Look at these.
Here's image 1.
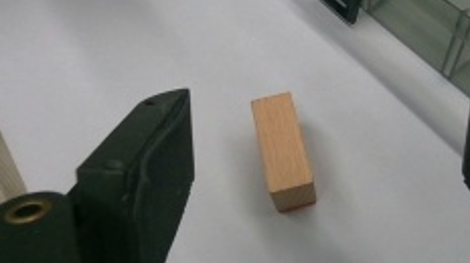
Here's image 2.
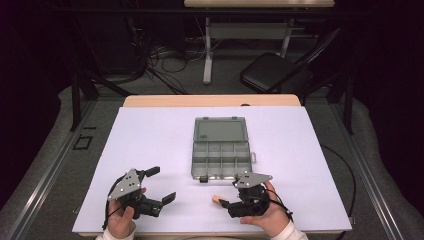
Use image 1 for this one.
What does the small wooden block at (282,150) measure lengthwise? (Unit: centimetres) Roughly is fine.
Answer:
4
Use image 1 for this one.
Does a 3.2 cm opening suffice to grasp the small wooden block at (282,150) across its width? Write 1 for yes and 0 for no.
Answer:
1
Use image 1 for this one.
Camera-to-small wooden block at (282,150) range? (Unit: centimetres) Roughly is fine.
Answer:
15
